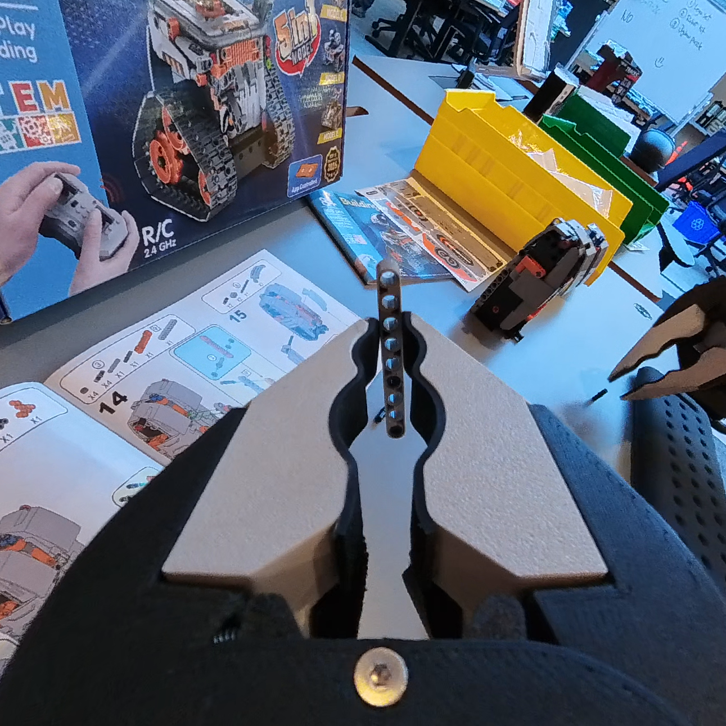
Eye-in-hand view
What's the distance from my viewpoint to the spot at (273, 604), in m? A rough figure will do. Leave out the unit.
0.06

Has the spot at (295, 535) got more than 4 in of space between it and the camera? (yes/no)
no

